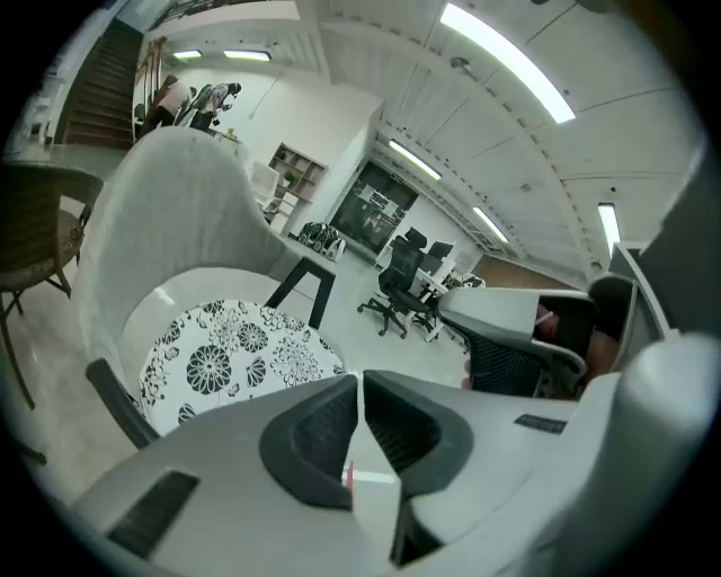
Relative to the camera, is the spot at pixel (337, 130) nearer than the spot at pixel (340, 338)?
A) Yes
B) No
B)

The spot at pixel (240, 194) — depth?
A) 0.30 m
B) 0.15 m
A)

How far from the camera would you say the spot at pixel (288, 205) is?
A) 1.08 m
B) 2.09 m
B)

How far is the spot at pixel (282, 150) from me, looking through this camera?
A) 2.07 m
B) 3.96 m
A)

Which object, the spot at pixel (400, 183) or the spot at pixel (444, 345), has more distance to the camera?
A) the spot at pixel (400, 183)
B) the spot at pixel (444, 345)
A)

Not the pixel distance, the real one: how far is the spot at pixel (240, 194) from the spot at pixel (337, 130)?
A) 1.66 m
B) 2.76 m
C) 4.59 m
B)

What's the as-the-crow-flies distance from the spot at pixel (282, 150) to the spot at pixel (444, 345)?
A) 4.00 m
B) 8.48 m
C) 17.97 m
A)

